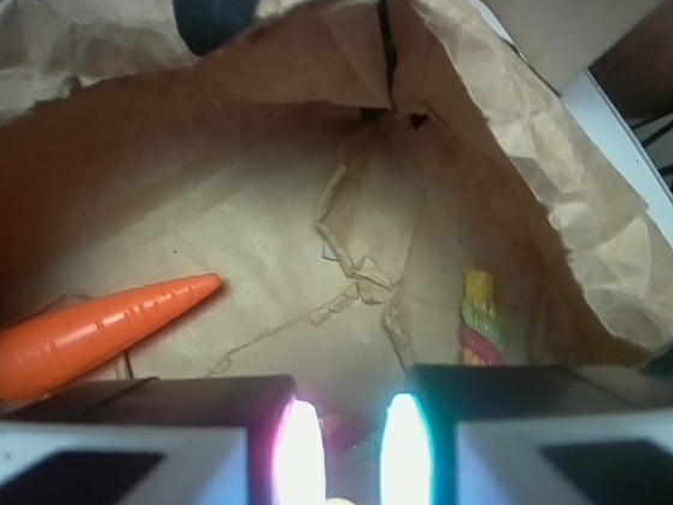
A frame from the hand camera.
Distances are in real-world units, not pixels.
The spot at pixel (290, 341) and the spot at pixel (169, 127) sit about 10.3 cm from each other.
The distance from the camera to the spot at pixel (525, 254) comes out to 18.0 cm.
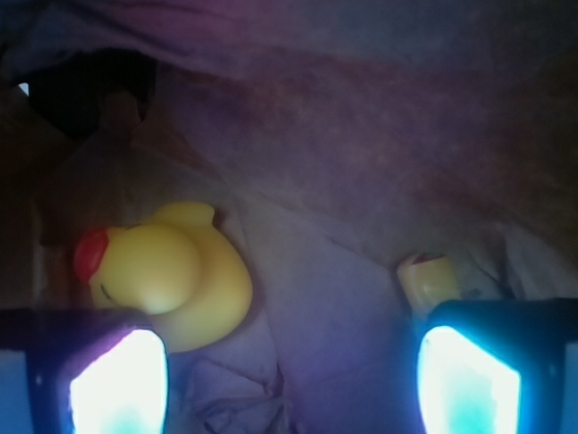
The spot at pixel (557, 277) and the spot at pixel (325, 241) sit about 5.8 cm from each other.
The distance from the camera to the spot at pixel (419, 194) comes out to 8.8 cm.
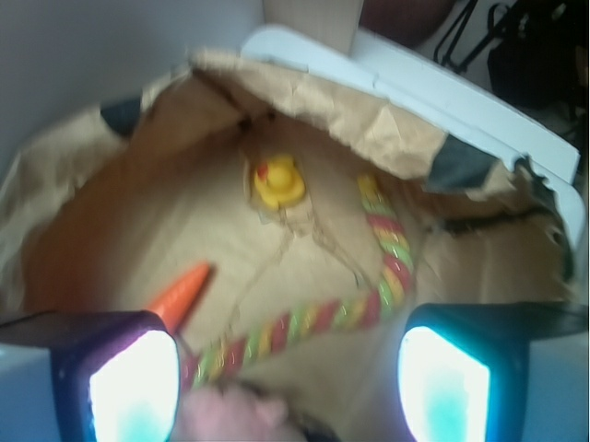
The spot at pixel (501, 239) and the spot at pixel (387, 83) sit about 14.8 cm from each other.
The distance from the camera to the spot at pixel (501, 239) comes out to 13.6 cm.
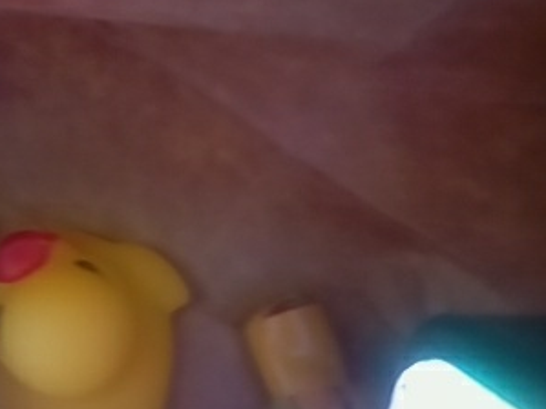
The spot at pixel (145, 62) and the spot at pixel (156, 172) sit about 1.8 cm from each other.
The distance from the camera to the spot at pixel (73, 358) comes out to 7.8 cm.
